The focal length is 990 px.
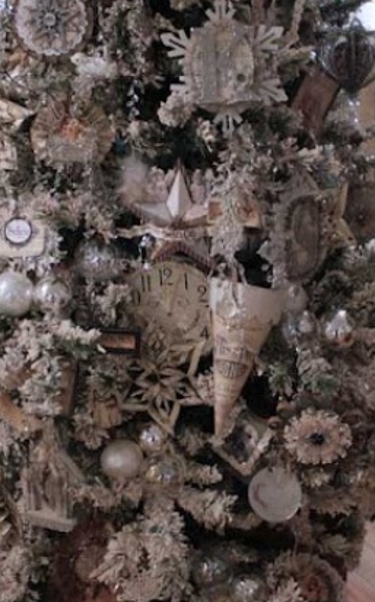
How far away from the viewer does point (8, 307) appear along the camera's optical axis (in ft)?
4.86

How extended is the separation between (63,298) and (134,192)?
20cm

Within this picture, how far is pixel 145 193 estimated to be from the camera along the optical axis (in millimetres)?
1528

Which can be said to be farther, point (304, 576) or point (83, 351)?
point (304, 576)

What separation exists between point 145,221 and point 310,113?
0.34m

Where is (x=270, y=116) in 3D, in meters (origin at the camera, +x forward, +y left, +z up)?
(1.53, -0.13, 0.29)

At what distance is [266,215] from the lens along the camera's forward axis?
1.51 m

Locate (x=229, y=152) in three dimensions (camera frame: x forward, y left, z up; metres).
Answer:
(1.50, -0.06, 0.23)

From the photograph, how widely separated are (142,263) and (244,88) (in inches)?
12.5

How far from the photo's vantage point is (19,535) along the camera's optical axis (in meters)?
1.61

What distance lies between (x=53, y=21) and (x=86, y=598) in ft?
3.08

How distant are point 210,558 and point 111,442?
0.24 m

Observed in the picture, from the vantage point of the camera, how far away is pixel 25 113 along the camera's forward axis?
1.51 metres

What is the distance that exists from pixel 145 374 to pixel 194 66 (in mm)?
481

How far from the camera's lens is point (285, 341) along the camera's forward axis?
1.53 meters

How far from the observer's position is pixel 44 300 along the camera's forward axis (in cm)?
148

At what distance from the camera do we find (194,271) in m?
1.56

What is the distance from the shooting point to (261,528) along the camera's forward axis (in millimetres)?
1684

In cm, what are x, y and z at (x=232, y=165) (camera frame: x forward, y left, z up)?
(150, -7, 21)
